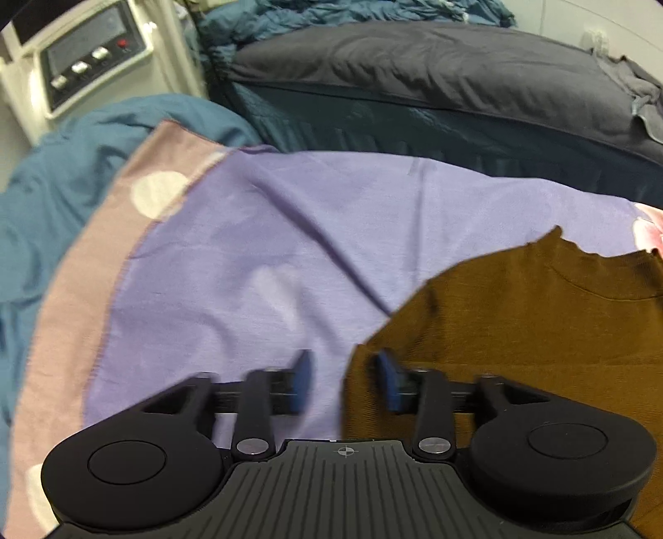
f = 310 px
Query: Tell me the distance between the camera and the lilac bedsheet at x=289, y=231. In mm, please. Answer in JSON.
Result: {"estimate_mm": 226}
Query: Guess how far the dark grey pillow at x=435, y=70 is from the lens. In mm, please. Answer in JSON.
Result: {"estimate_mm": 504}
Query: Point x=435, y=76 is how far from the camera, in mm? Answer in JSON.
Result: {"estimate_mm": 507}
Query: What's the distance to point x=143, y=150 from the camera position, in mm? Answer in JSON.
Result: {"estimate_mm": 264}
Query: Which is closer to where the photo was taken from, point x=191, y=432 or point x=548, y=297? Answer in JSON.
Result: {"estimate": "point x=191, y=432"}
